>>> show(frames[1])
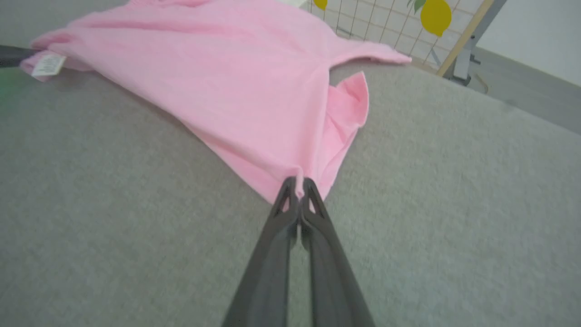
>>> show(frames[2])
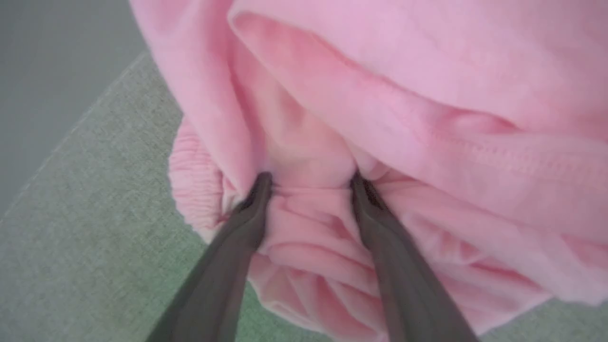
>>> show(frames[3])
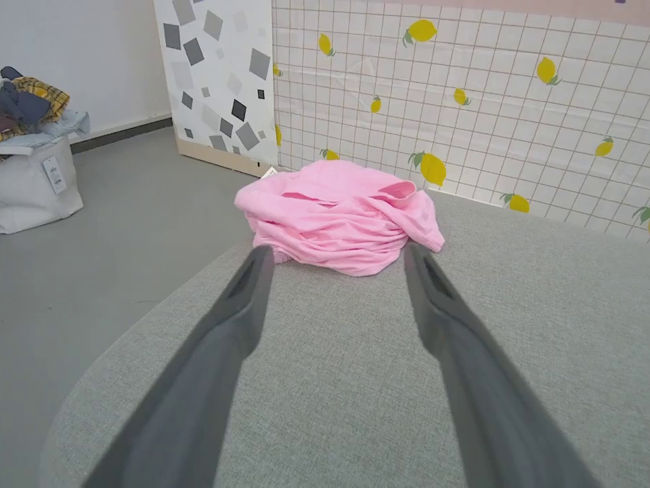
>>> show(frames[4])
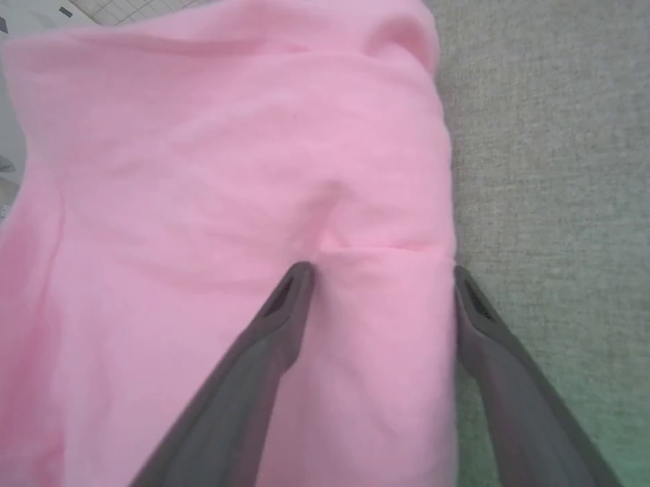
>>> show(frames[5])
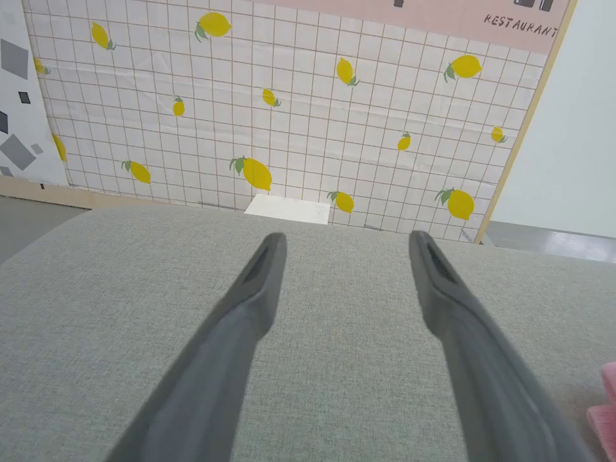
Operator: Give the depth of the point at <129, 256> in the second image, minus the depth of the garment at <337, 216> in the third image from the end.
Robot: -220 mm
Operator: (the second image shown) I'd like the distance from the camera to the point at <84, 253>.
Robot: roughly 109 mm
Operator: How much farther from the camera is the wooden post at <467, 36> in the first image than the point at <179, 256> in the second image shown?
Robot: 438 mm
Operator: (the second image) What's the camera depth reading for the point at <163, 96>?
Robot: roughly 113 mm
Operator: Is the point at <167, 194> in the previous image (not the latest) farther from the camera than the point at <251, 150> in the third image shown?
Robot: no
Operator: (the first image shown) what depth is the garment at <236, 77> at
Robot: roughly 192 mm
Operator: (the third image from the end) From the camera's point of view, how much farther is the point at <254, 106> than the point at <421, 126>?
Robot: roughly 223 mm
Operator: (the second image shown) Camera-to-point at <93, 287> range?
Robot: roughly 107 mm
